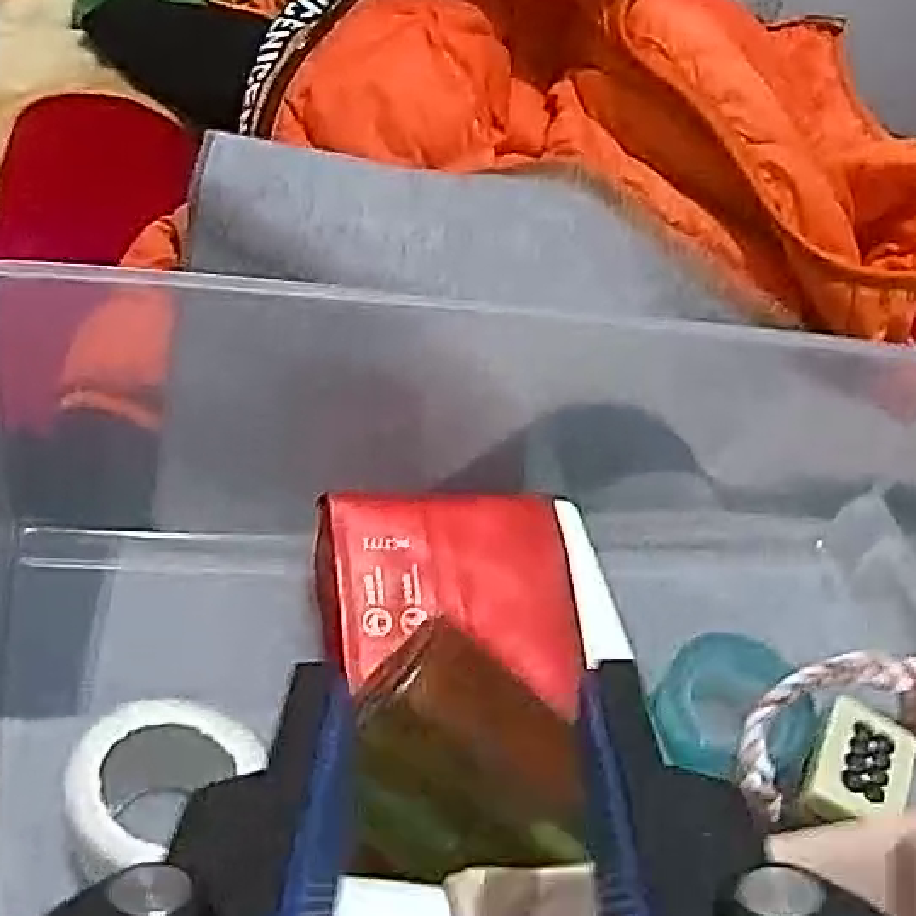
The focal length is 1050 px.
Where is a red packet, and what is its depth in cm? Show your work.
Location: (489, 564)
Endpoints: (318, 603), (574, 606)
Span in the image = sqrt((574 - 318)^2 + (606 - 603)^2) = 256 px
True span: about 5.7 cm
Depth = focal length * true span / span in the image = 1050 * 5.7 / 256 = 23.4 cm
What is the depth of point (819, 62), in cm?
62.8
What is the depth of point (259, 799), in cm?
9.2
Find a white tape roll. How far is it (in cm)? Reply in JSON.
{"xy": [148, 748], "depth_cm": 18.2}
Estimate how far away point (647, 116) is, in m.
0.443
